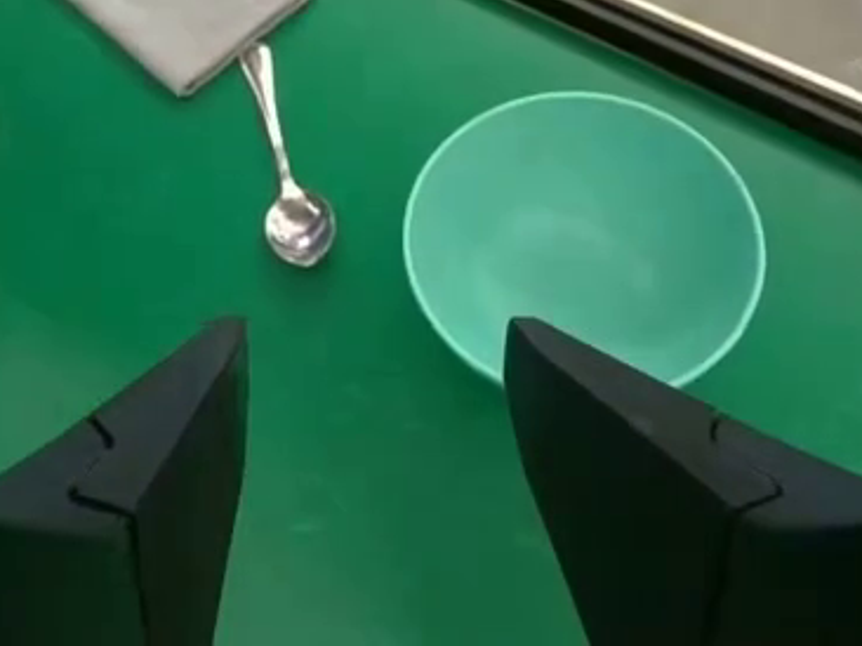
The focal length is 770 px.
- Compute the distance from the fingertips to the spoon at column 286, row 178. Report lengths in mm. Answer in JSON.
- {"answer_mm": 332}
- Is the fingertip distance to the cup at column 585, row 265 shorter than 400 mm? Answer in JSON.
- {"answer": true}
